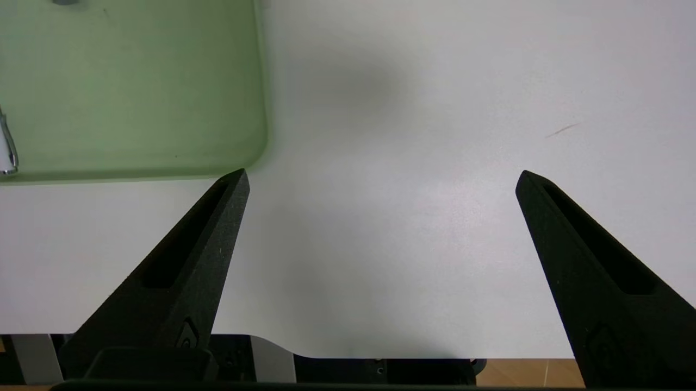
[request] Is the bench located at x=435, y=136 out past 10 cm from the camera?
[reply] Yes
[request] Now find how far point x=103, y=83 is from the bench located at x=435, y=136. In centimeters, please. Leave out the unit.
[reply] 24.1
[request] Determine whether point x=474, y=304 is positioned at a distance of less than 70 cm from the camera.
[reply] Yes
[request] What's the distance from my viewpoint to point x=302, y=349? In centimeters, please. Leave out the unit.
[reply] 29.9
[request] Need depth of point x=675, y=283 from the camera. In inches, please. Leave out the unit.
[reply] 10.5
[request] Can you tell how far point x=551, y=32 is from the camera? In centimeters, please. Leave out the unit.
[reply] 23.4
